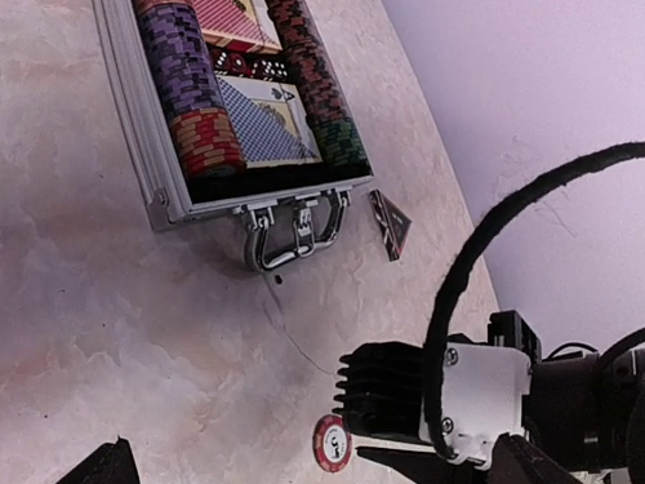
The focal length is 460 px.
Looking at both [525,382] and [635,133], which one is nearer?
[525,382]

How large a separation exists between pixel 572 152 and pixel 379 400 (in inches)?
26.07

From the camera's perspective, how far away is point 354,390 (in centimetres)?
15.4

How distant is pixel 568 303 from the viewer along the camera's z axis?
70.7cm

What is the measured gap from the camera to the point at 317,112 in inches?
13.23

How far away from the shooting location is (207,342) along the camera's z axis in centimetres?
23.5

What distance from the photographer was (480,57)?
0.694 metres

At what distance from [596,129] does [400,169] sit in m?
0.377

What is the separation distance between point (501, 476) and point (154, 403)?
0.537 feet

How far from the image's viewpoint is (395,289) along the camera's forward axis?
420 millimetres

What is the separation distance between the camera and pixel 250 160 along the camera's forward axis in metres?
0.266

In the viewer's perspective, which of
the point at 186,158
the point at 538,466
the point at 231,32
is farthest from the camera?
the point at 231,32

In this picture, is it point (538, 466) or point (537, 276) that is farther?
point (537, 276)

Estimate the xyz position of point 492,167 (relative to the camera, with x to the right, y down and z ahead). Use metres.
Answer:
(0.287, -0.126, 0.729)

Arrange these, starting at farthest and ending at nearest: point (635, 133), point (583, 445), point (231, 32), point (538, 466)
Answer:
point (635, 133), point (231, 32), point (583, 445), point (538, 466)

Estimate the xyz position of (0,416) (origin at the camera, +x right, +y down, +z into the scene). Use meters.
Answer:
(-0.125, 0.068, 0.138)

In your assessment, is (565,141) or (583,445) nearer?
(583,445)

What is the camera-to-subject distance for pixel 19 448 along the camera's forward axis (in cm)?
13.9

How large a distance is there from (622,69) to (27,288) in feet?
2.557

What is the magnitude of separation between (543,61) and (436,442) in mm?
695

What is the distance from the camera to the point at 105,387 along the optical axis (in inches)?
7.07

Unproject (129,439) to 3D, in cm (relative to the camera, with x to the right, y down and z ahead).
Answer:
(-8.7, 9.0, 18.1)

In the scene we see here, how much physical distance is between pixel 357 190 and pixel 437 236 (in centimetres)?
17.6
